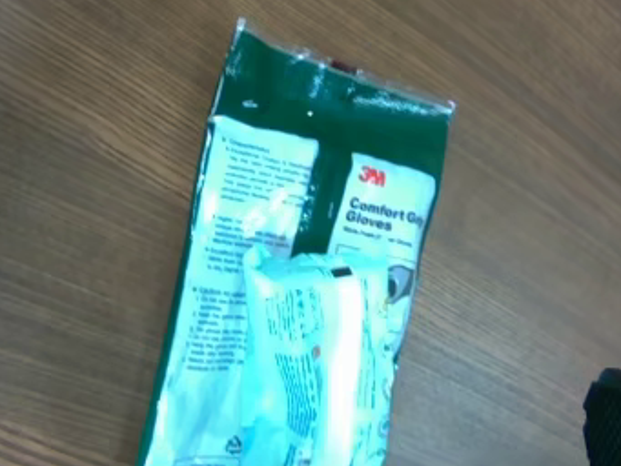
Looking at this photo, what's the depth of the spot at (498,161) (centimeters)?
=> 35.3 cm
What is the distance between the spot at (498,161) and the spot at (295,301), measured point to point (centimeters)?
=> 16.9 cm
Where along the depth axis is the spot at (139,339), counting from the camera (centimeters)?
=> 27.1 cm
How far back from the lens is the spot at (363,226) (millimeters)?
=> 302 mm
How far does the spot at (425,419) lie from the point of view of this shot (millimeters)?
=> 346 mm
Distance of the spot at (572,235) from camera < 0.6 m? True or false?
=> true
